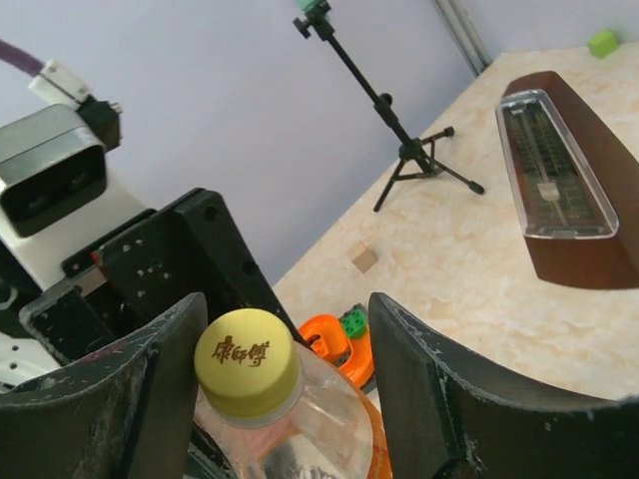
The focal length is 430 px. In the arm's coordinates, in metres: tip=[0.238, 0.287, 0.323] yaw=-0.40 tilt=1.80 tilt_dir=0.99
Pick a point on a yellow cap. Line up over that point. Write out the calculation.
Yellow cap: pixel (246, 361)
Where the gripper would land: below the image
Gap right in the image ≈ -0.004 m
Gap up in the image ≈ -0.033 m, after correcting for the viewing angle (in raw pixels, the point is above the landing spot)
Image right, in the arm's axes = (cos(yaw), sin(yaw)) = (cos(-0.40), sin(-0.40)) = (0.921, -0.389)
Image up, in the arm's axes = (-sin(yaw), cos(yaw)) = (0.389, 0.921)
Move = gap right × image right + gap up × image up = -0.004 × (0.921, -0.389) + (-0.033) × (0.389, 0.921) = (-0.017, -0.029) m
Goal = tip + move = (0.238, 0.287) + (-0.017, -0.029) = (0.221, 0.258) m
Length of the move = √((-0.017)² + (-0.029)²) = 0.034 m
Lined up before moving (within 0.02 m)? 0.034 ≥ 0.02, so no
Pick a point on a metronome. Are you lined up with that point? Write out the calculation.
Metronome: pixel (575, 200)
Where the gripper would land: below the image
Gap right in the image ≈ 0.149 m
Gap up in the image ≈ 0.205 m
Image right, in the arm's axes = (cos(yaw), sin(yaw)) = (cos(-0.40), sin(-0.40)) = (0.921, -0.389)
Image up, in the arm's axes = (-sin(yaw), cos(yaw)) = (0.389, 0.921)
Move = gap right × image right + gap up × image up = 0.149 × (0.921, -0.389) + 0.205 × (0.389, 0.921) = (0.217, 0.131) m
Goal = tip + move = (0.238, 0.287) + (0.217, 0.131) = (0.455, 0.418) m
Length of the move = √(0.217² + 0.131²) = 0.253 m
Lined up (within 0.02 m)? 0.253 ≥ 0.02, so no
